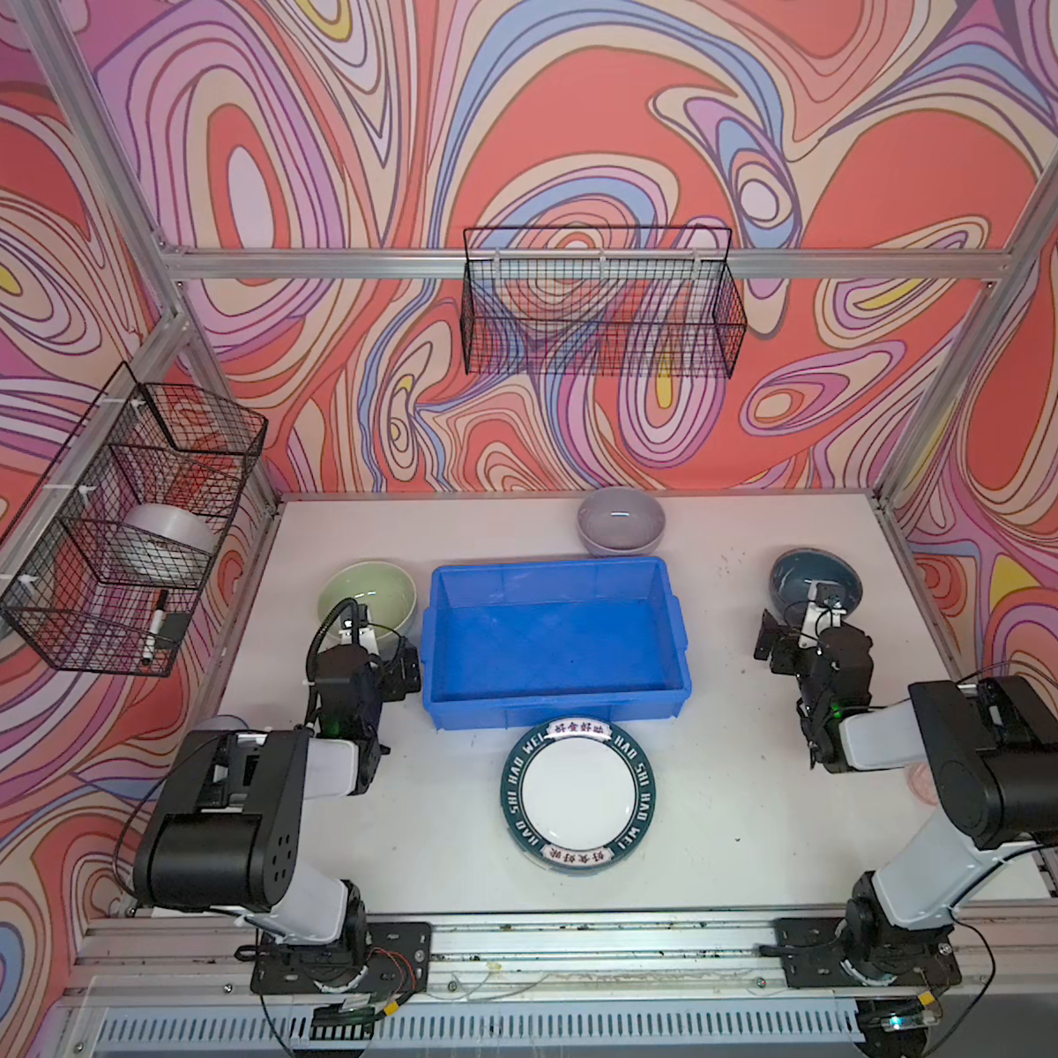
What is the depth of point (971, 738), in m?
0.51
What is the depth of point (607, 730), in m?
0.89
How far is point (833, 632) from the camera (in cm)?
78.0
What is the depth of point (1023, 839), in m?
0.51
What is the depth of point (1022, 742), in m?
0.55
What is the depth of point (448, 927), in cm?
77.7
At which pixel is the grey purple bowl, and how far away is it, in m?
(623, 520), 1.158 m
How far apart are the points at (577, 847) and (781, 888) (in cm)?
26.2
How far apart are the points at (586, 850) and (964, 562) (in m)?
0.78
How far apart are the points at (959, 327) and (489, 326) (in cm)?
75.2
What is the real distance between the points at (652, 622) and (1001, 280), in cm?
71.6
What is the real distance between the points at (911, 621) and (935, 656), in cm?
7.0
